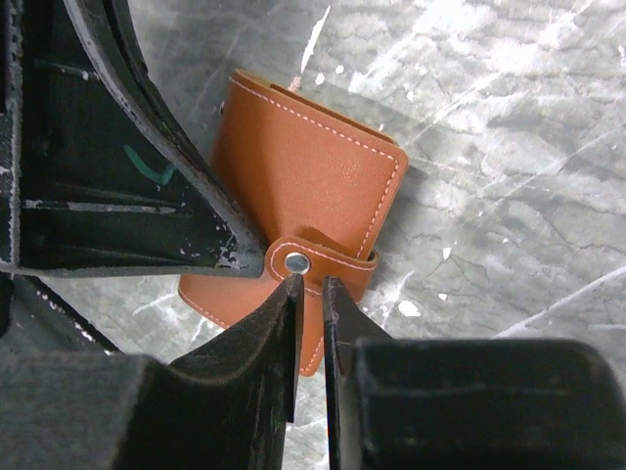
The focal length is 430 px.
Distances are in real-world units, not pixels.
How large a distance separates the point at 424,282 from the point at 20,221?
0.136 metres

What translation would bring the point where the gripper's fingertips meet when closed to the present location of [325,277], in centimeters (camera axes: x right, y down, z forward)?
(0.4, -0.3, -0.4)

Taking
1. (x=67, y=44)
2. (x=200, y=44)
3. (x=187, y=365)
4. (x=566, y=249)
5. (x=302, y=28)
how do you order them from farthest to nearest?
1. (x=200, y=44)
2. (x=302, y=28)
3. (x=566, y=249)
4. (x=67, y=44)
5. (x=187, y=365)

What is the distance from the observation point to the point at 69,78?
0.122 m

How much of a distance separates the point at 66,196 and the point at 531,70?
15.1 cm

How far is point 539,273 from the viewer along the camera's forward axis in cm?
14.5

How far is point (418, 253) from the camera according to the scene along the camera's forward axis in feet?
0.534

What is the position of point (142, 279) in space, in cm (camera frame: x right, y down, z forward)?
(-9.3, 2.4, 23.6)

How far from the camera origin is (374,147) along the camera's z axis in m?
0.140

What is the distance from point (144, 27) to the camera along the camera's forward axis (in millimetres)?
193

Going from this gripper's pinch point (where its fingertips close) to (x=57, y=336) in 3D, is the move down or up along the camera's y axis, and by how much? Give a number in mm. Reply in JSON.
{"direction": "down", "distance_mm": 49}

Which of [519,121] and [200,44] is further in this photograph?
[200,44]

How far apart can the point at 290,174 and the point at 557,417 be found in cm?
13.3

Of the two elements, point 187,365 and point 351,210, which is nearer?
point 187,365

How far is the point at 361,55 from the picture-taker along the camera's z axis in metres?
0.154

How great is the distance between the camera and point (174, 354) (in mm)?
240

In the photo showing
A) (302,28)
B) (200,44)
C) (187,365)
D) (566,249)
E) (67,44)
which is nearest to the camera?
(187,365)

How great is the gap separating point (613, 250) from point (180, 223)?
0.145 metres

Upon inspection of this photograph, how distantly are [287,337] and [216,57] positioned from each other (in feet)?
0.417

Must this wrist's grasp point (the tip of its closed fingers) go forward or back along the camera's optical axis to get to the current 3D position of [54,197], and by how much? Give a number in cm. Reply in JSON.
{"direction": "back", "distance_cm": 2.0}

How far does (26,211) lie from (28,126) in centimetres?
2.5

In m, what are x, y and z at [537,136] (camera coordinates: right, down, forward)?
(0.073, -0.032, 0.135)

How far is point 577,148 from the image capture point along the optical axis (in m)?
0.131

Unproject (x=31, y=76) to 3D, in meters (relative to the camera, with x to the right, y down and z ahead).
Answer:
(-0.074, -0.042, 0.114)

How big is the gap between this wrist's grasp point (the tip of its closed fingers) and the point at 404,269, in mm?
40

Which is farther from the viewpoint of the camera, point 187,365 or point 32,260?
point 32,260

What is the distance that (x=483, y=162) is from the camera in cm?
14.4
